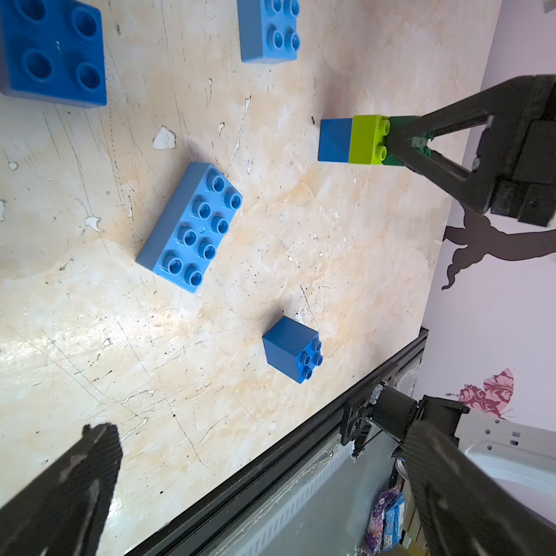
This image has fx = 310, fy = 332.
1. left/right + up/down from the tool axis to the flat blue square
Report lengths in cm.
left 7.2; up 10.3
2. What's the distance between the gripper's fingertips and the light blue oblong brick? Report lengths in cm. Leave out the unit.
10.8
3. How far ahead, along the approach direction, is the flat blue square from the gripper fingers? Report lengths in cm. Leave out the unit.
6.6
